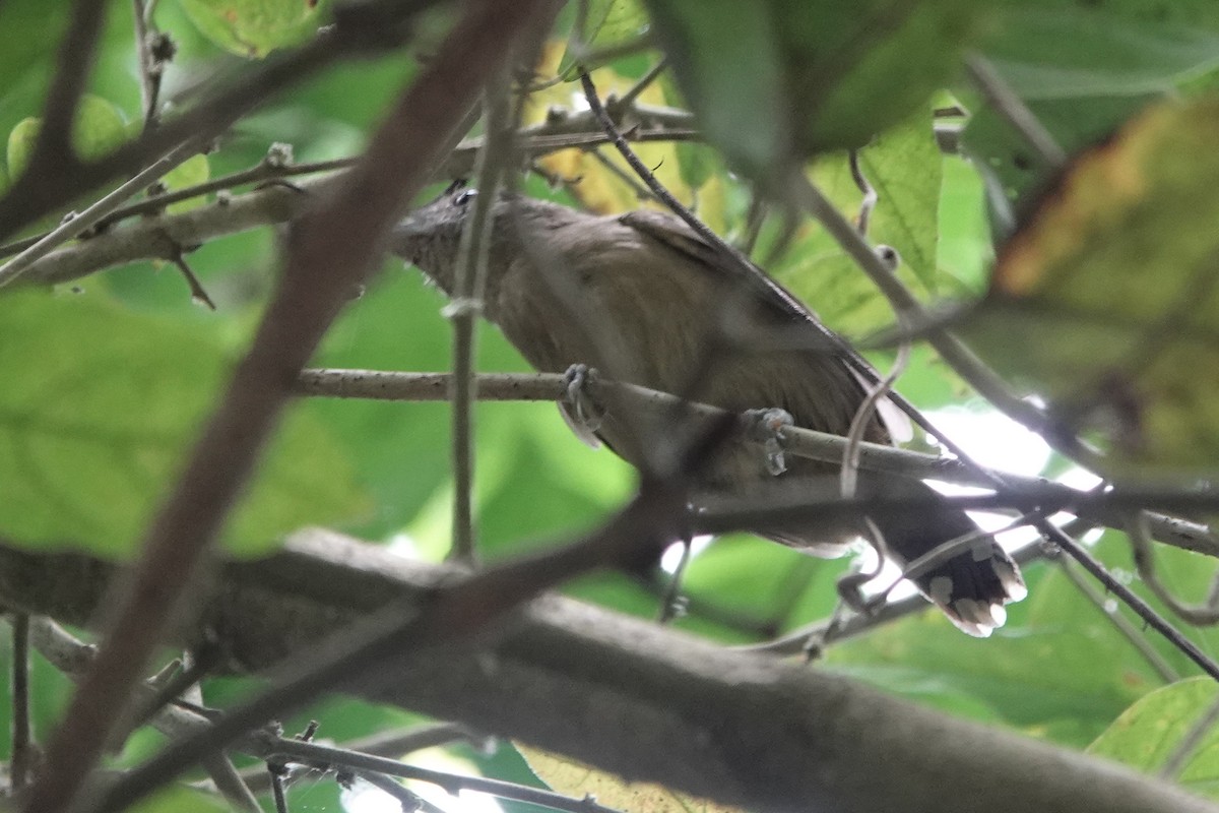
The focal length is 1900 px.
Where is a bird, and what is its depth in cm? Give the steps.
Position in the image: (675, 347)
Edges: (445, 190), (1025, 590)
Size in pixels = √((1025 - 445)² + (590 - 190)²) = 705 px
True size ≈ 14.0 cm
Depth = focal length × true size / size in pixels = 1900 × 14.0 / 705 = 37.7 cm
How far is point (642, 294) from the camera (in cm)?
37.7
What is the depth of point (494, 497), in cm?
42.0
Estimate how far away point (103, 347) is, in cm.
18.3
